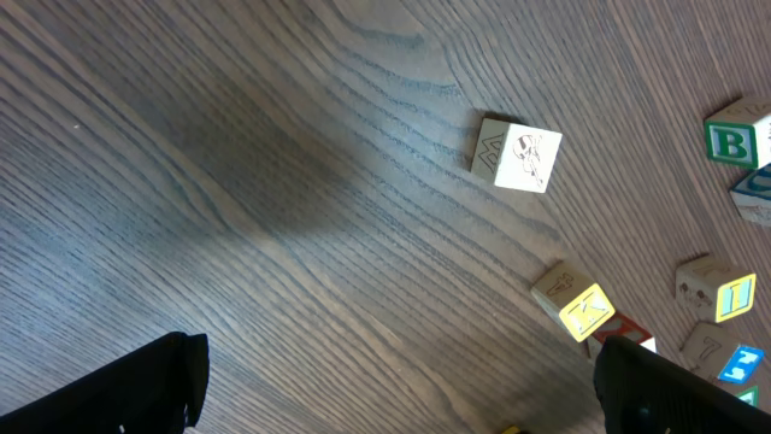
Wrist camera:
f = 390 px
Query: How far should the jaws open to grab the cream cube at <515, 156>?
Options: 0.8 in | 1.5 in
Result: 1.5 in
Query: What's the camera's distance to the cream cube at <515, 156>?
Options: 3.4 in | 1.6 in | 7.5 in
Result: 7.5 in
